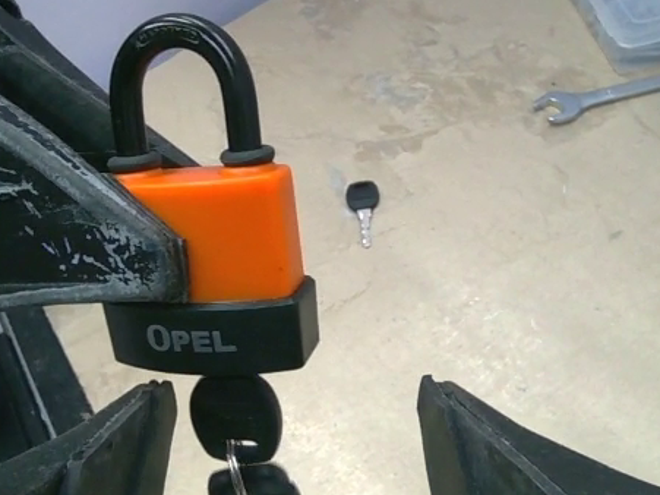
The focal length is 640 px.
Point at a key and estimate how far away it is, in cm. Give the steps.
Pixel: (236, 407)
Endpoints: (190, 419), (281, 419)
Size in the image = 281 − 190 = 91 px
Actual size ≈ 2.2 cm
Depth = focal length × actual size / size in the image = 640 × 2.2 / 91 = 15.5 cm
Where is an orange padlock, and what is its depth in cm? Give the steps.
Pixel: (240, 328)
Endpoints: (212, 24), (212, 372)
Size in the image = 372 − 24 = 348 px
Actual size ≈ 6.9 cm
Depth = focal length × actual size / size in the image = 640 × 6.9 / 348 = 12.7 cm
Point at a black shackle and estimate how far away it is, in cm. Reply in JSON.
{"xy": [179, 31], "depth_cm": 12.2}
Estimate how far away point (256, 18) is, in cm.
70.7
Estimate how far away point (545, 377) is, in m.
0.400
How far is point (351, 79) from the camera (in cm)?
60.9
